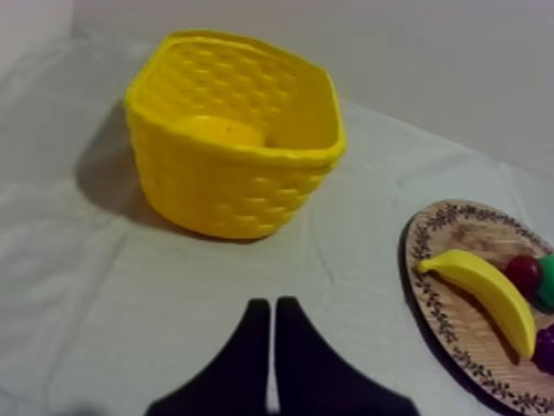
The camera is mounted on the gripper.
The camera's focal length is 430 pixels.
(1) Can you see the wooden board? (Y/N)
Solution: Y
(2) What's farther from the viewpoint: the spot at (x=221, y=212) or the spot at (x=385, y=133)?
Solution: the spot at (x=385, y=133)
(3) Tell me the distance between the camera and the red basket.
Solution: no red basket in this image
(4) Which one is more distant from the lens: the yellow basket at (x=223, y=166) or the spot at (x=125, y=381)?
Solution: the yellow basket at (x=223, y=166)
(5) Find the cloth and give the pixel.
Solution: (x=24, y=277)
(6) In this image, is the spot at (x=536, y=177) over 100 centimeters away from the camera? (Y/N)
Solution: N
